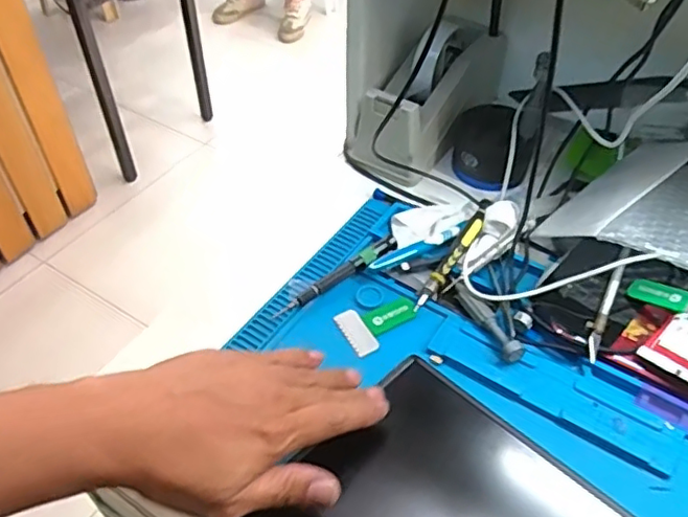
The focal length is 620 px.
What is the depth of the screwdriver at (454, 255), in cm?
54.4
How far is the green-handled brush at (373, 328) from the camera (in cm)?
51.4
